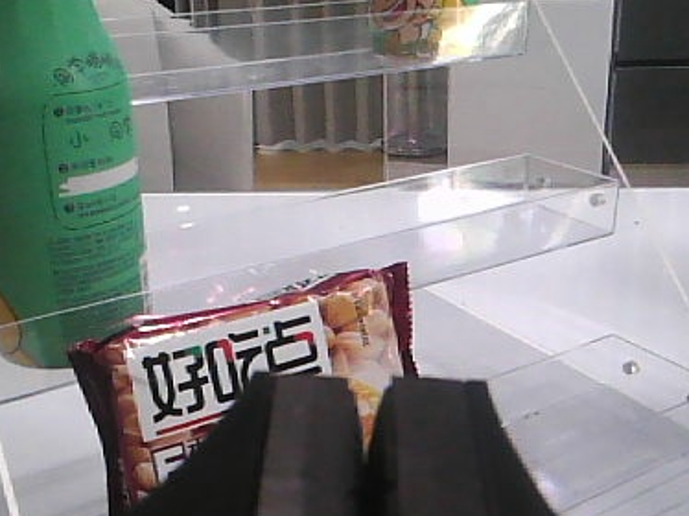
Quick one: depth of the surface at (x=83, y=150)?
0.344m
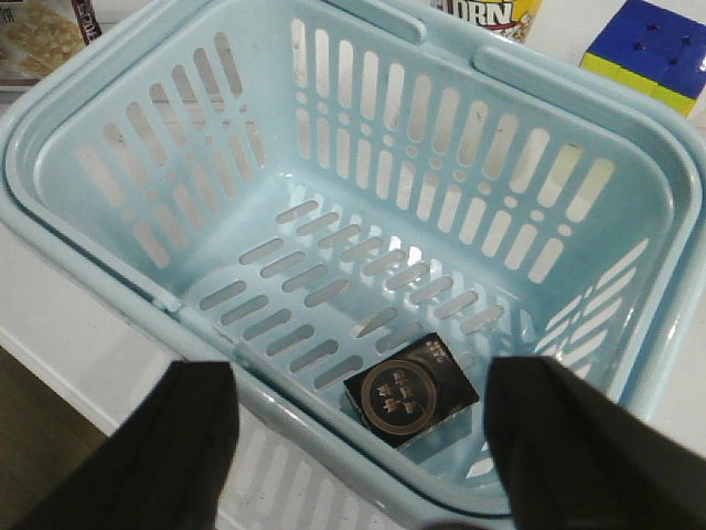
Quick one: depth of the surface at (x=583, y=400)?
0.092m
